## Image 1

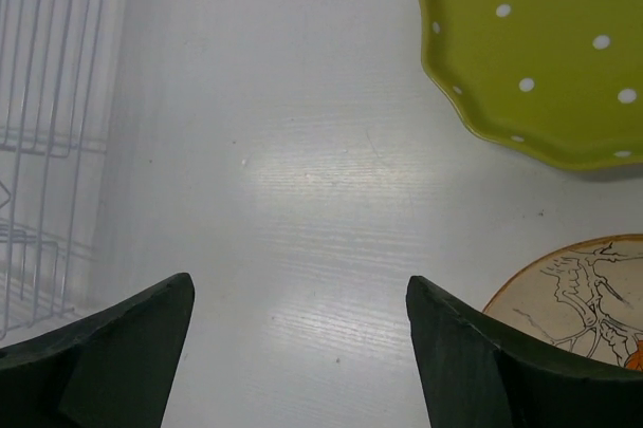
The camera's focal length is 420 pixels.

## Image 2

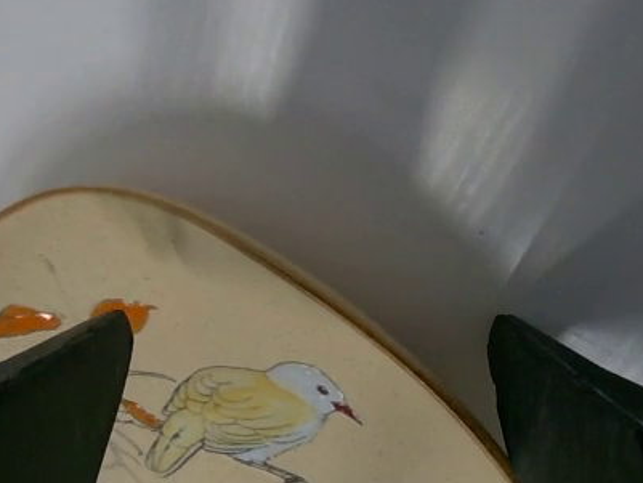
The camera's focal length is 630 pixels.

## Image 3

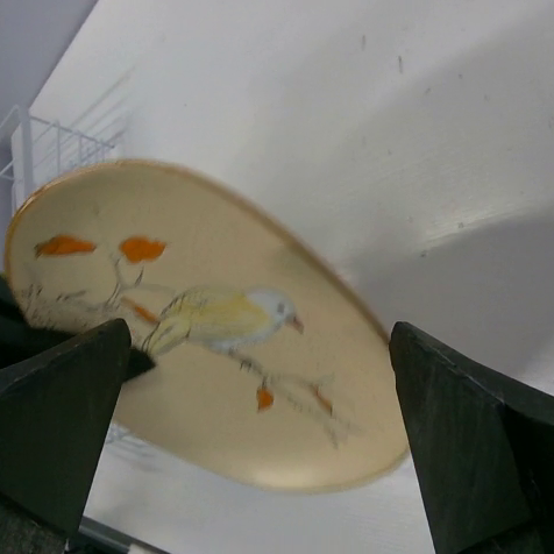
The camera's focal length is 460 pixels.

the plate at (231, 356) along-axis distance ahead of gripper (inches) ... 1.1
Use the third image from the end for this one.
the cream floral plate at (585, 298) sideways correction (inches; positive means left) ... -5.8
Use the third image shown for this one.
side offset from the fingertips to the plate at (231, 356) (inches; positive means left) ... 0.6
